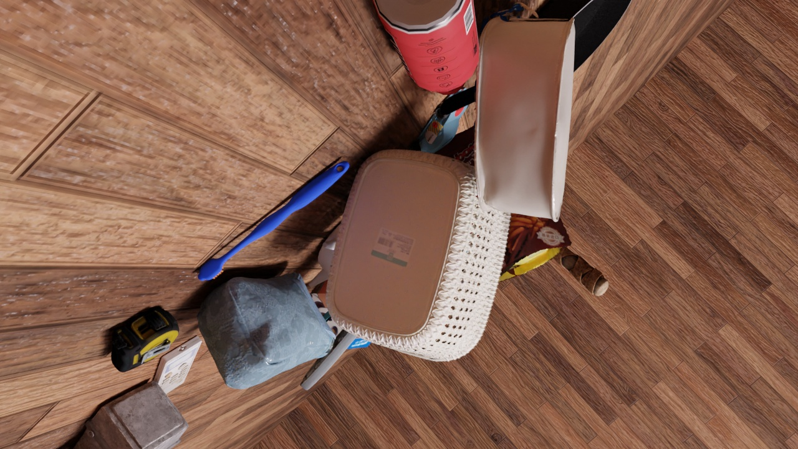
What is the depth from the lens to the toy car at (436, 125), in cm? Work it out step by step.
Edges: (466, 88), (421, 151)
True size parallel to the image plane ≈ 9.6 cm
Size in the image = √((466 - 421)² + (151 - 88)²) = 77 px
Focal length ≈ 570 px
Distance = focal length · true size / size in the image = 570 · 9.6 / 77 = 71.1 cm
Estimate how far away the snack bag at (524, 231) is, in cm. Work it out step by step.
Edges: (469, 128), (538, 267)
True size parallel to the image plane ≈ 19.9 cm
Size in the image = √((538 - 469)² + (267 - 128)²) = 155 px
Distance = focal length · true size / size in the image = 570 · 19.9 / 155 = 73.2 cm
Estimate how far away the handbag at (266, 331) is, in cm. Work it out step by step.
Edges: (207, 347), (314, 302)
True size parallel to the image plane ≈ 13.5 cm
Size in the image = √((314 - 207)² + (347 - 302)²) = 116 px
Distance = focal length · true size / size in the image = 570 · 13.5 / 116 = 66.3 cm
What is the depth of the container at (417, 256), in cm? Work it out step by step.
Edges: (439, 155), (391, 350)
True size parallel to the image plane ≈ 23.0 cm
Size in the image = √((439 - 391)² + (350 - 155)²) = 201 px
Distance = focal length · true size / size in the image = 570 · 23.0 / 201 = 65.2 cm
